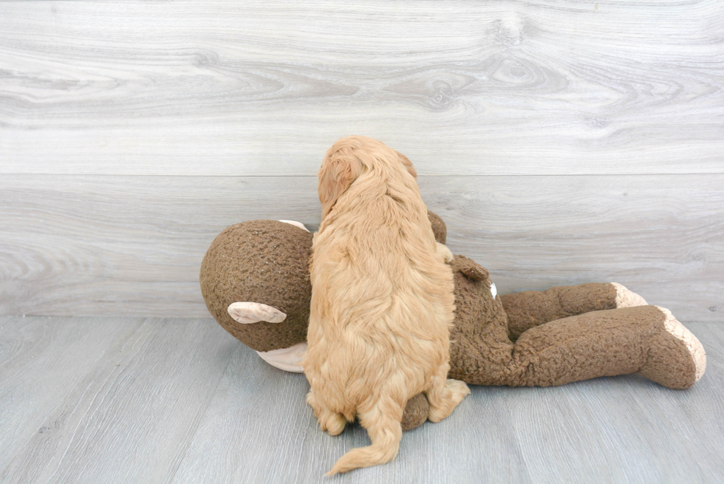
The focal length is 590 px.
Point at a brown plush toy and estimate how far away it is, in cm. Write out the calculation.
Pixel: (481, 323)
Opposite edges: (200, 278), (702, 356)
Span in pixels = sqrt((702 - 200)^2 + (356 - 278)^2) = 508 px
Actual span: about 53.5 cm
Distance from the camera = focal length * actual span / span in pixels = 590 * 53.5 / 508 = 62.1 cm
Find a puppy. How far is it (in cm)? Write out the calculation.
Pixel: (375, 301)
Opposite edges: (369, 139), (381, 461)
Span in pixels = sqrt((381 - 369)^2 + (461 - 139)^2) = 322 px
Actual span: about 30.0 cm
Distance from the camera = focal length * actual span / span in pixels = 590 * 30.0 / 322 = 55.0 cm
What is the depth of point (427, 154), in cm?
70.4
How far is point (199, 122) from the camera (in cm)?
71.0
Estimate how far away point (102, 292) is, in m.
0.798
